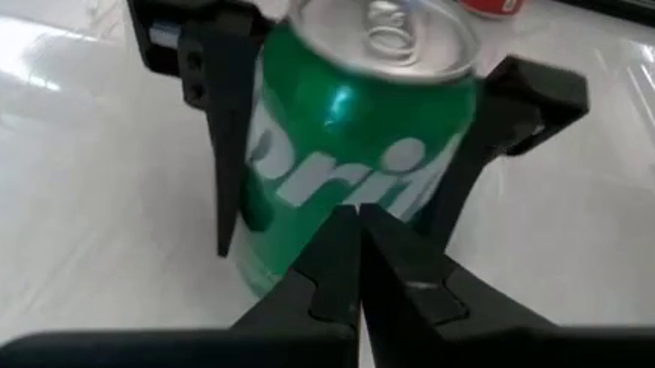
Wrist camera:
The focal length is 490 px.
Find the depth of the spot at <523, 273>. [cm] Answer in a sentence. The z-distance from the camera to the spot at <523, 273> is 24.6cm.
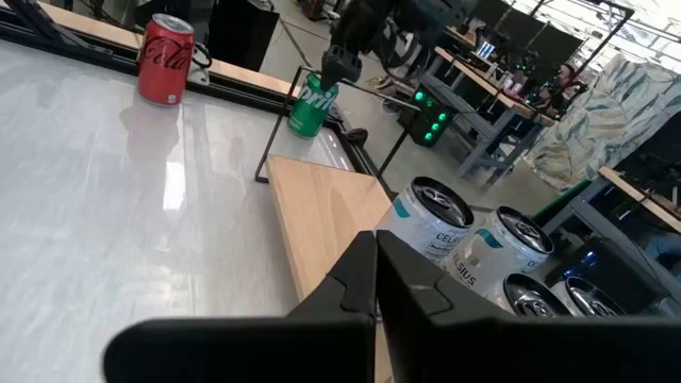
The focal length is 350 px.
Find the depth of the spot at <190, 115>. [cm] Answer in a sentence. The z-distance from the camera to the spot at <190, 115> is 56.8cm.
